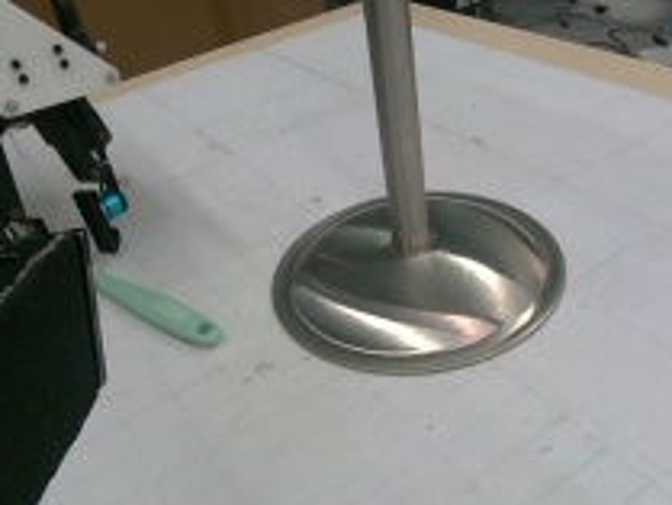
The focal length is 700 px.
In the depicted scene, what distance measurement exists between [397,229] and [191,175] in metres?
0.196

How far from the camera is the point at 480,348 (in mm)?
301

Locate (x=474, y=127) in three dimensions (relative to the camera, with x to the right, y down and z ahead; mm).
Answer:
(97, -88, 487)

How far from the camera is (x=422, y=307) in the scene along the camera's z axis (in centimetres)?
32.5

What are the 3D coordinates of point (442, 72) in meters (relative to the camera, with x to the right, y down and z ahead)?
(0.088, -0.150, 0.578)

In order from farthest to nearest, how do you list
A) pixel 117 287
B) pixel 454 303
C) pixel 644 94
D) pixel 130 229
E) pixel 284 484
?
pixel 644 94 → pixel 130 229 → pixel 117 287 → pixel 454 303 → pixel 284 484

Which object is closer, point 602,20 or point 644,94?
point 644,94

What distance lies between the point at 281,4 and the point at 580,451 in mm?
1988

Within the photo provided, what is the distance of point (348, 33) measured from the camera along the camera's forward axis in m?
0.700

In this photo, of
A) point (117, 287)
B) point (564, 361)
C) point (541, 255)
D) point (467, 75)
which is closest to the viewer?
point (564, 361)

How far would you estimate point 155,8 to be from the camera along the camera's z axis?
74.64 inches

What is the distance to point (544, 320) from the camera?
31.3 cm

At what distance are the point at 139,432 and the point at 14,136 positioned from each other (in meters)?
0.408

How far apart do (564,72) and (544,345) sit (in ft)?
1.021

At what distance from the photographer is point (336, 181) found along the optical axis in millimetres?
449

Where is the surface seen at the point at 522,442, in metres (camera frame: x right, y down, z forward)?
(0.070, 0.071, 0.263)

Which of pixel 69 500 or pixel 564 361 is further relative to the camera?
pixel 564 361

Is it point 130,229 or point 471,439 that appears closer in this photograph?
point 471,439

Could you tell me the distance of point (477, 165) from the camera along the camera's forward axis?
1.444 feet

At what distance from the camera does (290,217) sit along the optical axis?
42.3cm

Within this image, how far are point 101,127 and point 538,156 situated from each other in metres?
0.266

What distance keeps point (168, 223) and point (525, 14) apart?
2.663m

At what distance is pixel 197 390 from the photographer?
31.1 cm
